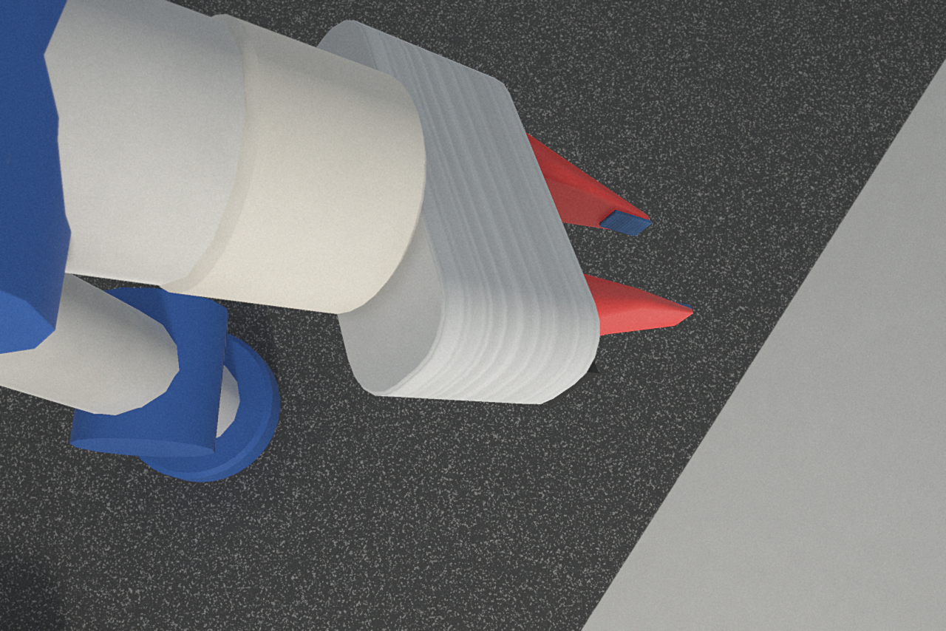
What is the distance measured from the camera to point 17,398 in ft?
2.282

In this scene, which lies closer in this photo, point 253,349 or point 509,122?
point 509,122

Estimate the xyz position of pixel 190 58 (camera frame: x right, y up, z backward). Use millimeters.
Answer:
(-63, 57, -186)

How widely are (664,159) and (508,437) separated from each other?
11.25 inches

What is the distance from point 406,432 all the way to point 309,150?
50.2 cm

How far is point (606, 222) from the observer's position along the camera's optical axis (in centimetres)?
35.2

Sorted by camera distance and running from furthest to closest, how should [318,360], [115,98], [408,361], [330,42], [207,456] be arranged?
[318,360]
[207,456]
[330,42]
[408,361]
[115,98]

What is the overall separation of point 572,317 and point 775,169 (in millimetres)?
568

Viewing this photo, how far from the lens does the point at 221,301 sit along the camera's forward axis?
71.8cm

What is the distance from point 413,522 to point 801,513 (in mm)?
1105

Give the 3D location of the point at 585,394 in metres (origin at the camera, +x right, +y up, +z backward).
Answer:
(0.093, -0.065, -0.692)

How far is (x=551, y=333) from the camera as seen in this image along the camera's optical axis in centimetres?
24.4

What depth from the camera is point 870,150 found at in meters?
0.753

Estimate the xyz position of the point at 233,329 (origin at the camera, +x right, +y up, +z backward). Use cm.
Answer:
(-20.3, -1.2, -71.1)

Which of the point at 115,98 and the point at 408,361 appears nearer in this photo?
the point at 115,98

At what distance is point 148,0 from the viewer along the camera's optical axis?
19.0 centimetres

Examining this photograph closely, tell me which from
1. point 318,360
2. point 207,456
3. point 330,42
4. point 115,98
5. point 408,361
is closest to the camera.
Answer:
point 115,98

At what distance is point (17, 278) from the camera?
15.3 centimetres

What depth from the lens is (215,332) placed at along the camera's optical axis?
0.571 m

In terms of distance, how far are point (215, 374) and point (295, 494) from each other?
0.149m

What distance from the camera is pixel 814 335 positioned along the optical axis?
1.633 m

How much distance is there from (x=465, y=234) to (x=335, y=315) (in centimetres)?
49.1

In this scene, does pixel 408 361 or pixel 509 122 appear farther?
pixel 509 122
